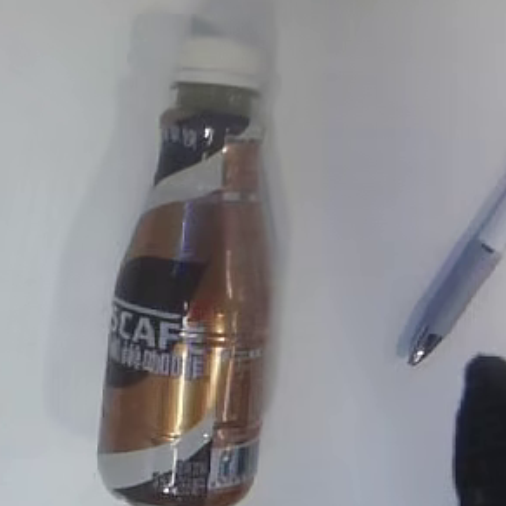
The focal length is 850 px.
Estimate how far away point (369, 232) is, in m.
0.339
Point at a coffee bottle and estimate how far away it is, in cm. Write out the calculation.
Location: (192, 329)
Edges: (118, 266), (272, 281)
Span in the image = √((272 − 118)² + (281 − 266)²) = 155 px
Real span ≈ 5.5 cm
Distance from the camera = focal length × real span / span in the image = 850 × 5.5 / 155 = 30.2 cm
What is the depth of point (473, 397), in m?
0.113
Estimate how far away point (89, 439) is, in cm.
34.3
